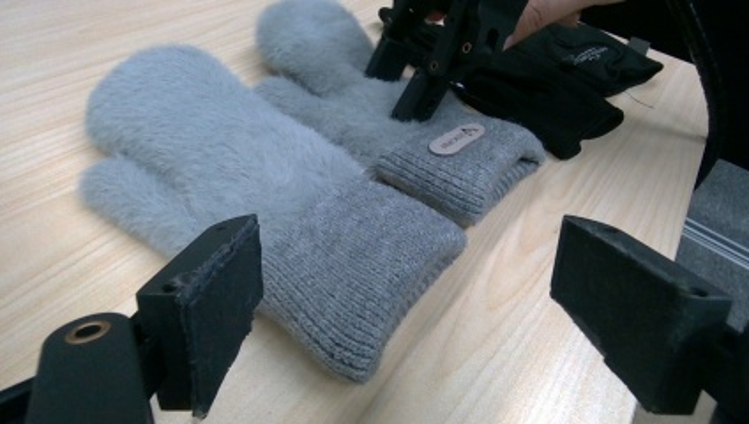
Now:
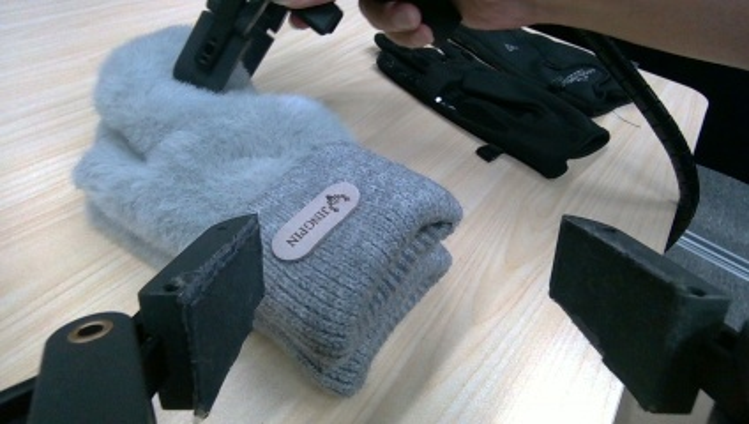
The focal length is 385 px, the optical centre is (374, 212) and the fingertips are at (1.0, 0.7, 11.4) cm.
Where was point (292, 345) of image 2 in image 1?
[301, 333]
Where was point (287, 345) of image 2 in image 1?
[297, 330]
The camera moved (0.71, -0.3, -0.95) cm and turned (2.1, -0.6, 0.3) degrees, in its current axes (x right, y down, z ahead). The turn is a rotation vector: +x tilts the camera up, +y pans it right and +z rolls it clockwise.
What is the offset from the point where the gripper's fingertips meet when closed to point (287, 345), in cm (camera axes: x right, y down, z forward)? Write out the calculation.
In image 1: (297, 330)
Lens distortion: small
Without the rotation = (297, 330) rotated by (-2.1, 0.6, -0.3) degrees = (301, 346)
Disparity in x = 301 − 287 = 14 px
Pixels from centre = 301 − 374 = -73 px
Depth = (focal length × move right − pixels from centre × move ahead) ÷ disparity = (385 × 0.71 − (-73) × (-0.95)) ÷ 14 = (273.35 − 69.35) ÷ 14 = 204 ÷ 14 = 14.6 cm
Right of the camera = (x − centre x) × depth ÷ focal length = (287 − 374) × 14.6 ÷ 385 = -3.3 cm
Down from the camera = (y − centre y) × depth ÷ focal length = (345 − 212) × 14.6 ÷ 385 = 5.0 cm
Offset = (right, down, depth) − fingertips = (-3.3, 5.0, 14.6) − (1.0, 0.7, 11.4) = (-4.3, 4.3, 3.2) cm
Would closing now pinch that exact spot? no
